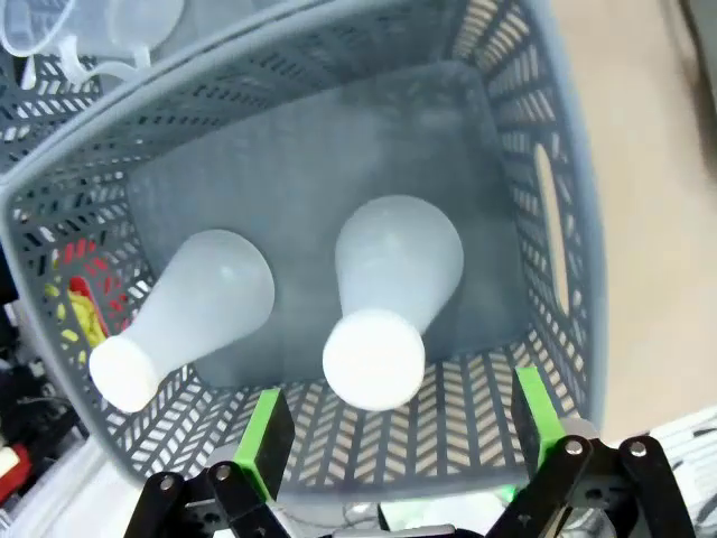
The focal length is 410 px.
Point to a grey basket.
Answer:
[560,224]

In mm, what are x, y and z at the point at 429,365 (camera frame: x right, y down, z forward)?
(50, 66, 292)

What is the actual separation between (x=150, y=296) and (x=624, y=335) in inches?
13.41

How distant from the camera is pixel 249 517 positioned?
0.262ft

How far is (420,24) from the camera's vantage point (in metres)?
0.151

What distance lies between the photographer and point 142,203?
0.292 meters

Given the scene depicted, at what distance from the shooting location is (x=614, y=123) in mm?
226

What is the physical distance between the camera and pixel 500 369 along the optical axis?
0.261 metres

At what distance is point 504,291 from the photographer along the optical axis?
27.2 centimetres

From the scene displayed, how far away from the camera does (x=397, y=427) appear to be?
23.7 cm

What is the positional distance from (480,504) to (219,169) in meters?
0.525

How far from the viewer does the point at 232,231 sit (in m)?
0.288

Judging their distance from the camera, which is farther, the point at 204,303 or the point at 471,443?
the point at 204,303

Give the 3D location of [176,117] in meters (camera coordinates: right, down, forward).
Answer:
(-0.097, -0.083, 0.187)

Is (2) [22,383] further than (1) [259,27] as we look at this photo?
Yes

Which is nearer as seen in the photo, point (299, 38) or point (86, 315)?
point (299, 38)

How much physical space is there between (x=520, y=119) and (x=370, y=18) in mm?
89

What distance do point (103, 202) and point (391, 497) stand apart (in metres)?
0.285
